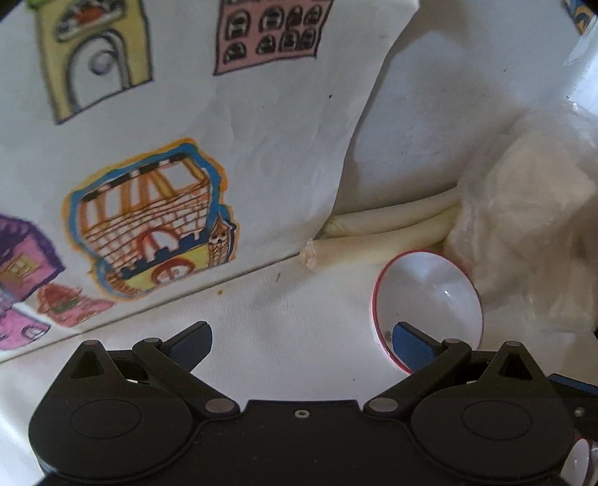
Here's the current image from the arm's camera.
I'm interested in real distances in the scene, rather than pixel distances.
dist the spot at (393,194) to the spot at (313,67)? 5 in or so.
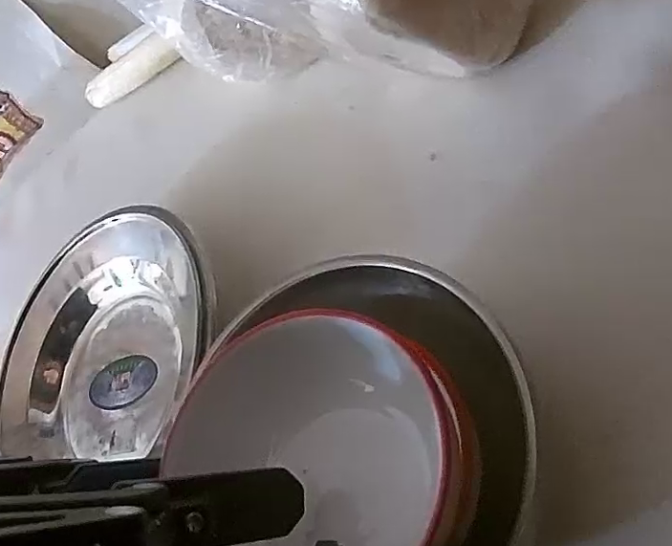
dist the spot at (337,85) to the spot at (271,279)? 4 in or so.
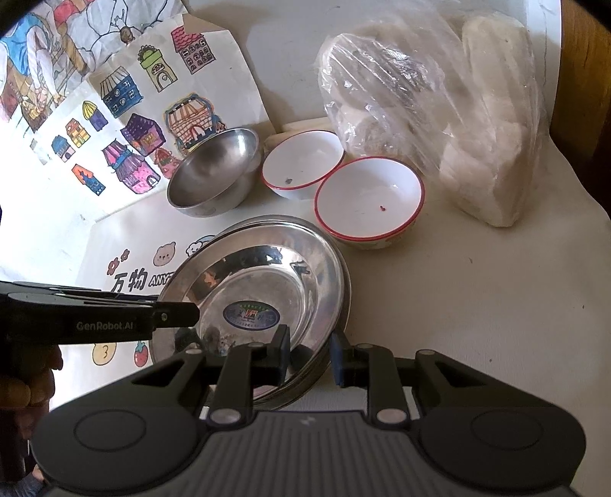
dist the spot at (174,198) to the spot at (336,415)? 12 in or so.
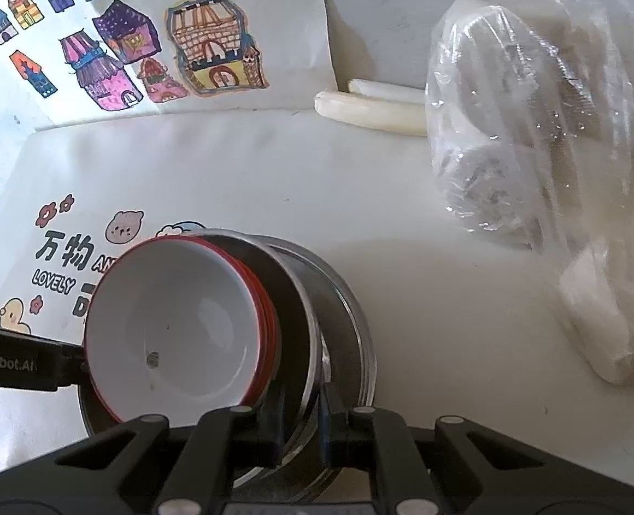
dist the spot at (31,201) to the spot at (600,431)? 21 in or so.
